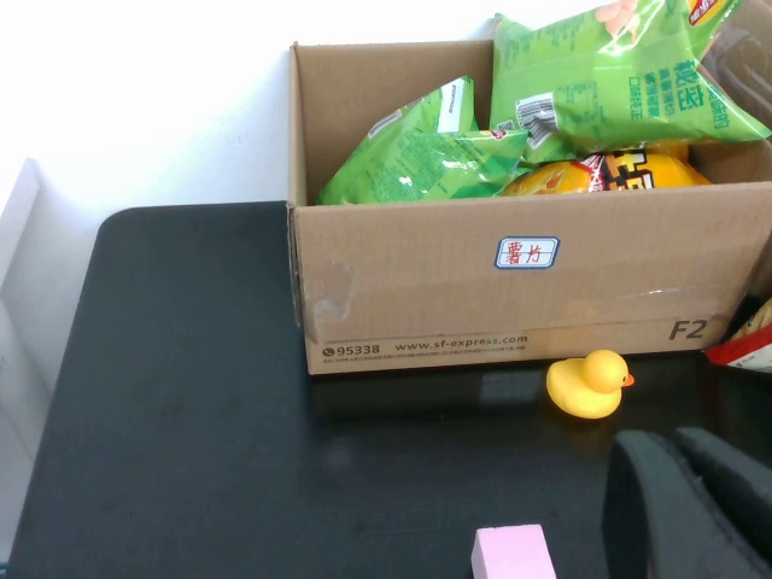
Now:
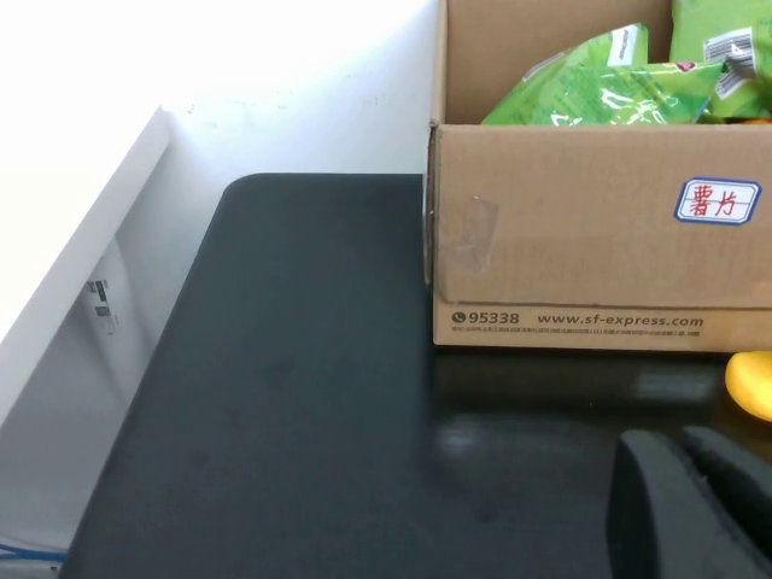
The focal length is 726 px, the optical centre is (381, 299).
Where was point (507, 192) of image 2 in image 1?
[358, 256]
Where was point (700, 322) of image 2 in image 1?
[524, 339]
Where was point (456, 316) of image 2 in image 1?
[326, 351]
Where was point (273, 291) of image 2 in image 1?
[158, 334]
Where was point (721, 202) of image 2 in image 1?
[530, 252]
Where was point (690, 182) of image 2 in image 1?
[504, 240]
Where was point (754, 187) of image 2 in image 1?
[554, 240]
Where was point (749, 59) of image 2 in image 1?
[552, 119]
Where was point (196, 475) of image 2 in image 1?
[106, 523]
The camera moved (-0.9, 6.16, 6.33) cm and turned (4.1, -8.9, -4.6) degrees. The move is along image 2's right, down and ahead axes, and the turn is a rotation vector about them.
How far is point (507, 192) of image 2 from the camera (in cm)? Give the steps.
Same point in image 1: (358, 256)
Lens distortion: small
Without the rotation = (358, 256) rotated by (-4.1, 8.9, 4.6) degrees = (473, 311)
Shift in y = 311 - 192 = 119 px
Pixels from centre = 311 - 299 = 12 px
Depth = (focal length * move down - pixels from centre * move ahead) / shift = (726 * 6.16 - 12 * 6.33) / 119 = (4472.16 - 75.96) / 119 = 4396.2 / 119 = 36.9 cm
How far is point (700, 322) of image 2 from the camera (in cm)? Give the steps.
Same point in image 1: (524, 339)
Lens distortion: small
Without the rotation = (524, 339) rotated by (-4.1, 8.9, 4.6) degrees = (641, 411)
Shift in y = 411 - 322 = 89 px
Pixels from centre = 411 - 299 = 112 px
Depth = (focal length * move down - pixels from centre * move ahead) / shift = (726 * 6.16 - 112 * 6.33) / 89 = (4472.16 - 708.96) / 89 = 3763.2 / 89 = 42.3 cm
